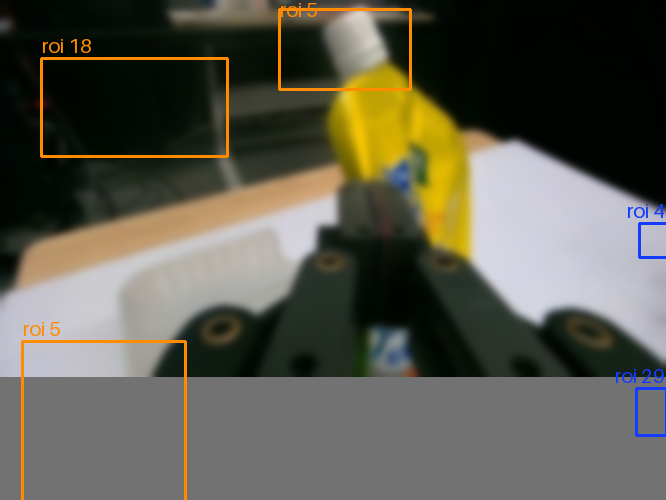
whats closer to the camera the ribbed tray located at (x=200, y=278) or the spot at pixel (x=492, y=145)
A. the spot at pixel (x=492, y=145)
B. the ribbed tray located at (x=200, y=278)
B
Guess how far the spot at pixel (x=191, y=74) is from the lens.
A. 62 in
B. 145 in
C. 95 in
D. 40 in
A
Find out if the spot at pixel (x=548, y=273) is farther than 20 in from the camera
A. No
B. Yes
A
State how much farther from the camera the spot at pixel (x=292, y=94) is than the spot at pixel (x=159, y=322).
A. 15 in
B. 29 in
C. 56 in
C
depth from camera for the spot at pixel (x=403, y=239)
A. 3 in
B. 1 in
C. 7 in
A
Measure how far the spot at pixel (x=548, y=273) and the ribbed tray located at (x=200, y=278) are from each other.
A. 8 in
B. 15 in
B
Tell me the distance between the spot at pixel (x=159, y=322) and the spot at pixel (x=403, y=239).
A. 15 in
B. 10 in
B
